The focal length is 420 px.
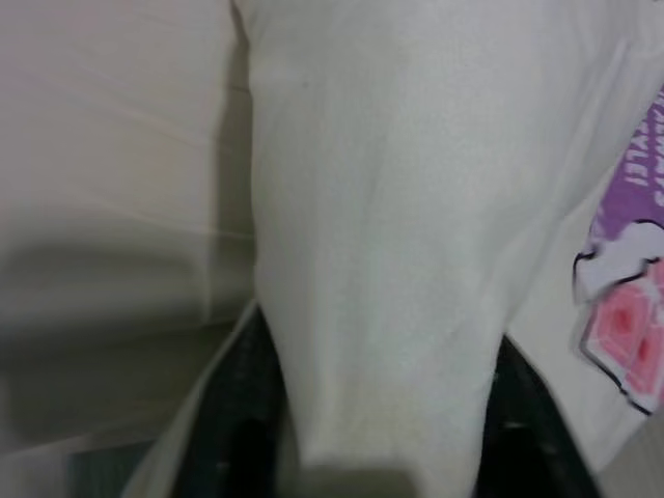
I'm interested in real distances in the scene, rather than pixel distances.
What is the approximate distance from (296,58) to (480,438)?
70 millimetres

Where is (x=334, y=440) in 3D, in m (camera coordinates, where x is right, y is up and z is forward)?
(0.000, -0.028, 0.063)

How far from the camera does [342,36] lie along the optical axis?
0.072m

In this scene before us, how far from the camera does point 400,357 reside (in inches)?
2.50

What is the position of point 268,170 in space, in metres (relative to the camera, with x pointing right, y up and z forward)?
(-0.011, 0.013, 0.073)

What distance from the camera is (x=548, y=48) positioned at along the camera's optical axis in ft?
0.265

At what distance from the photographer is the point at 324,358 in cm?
6.4

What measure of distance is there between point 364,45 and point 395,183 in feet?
0.078

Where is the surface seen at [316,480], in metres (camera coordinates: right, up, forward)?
(-0.002, -0.033, 0.062)

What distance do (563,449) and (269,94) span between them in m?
0.074

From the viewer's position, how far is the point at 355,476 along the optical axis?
0.062 meters

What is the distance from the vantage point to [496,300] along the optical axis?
0.225 ft

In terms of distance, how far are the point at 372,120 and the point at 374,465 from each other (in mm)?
52

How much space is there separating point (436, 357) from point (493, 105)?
4.3 centimetres

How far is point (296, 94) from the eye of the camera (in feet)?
0.240

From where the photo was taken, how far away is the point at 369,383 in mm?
63

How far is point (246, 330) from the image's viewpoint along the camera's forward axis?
7.0 centimetres

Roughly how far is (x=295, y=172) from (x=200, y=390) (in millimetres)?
37
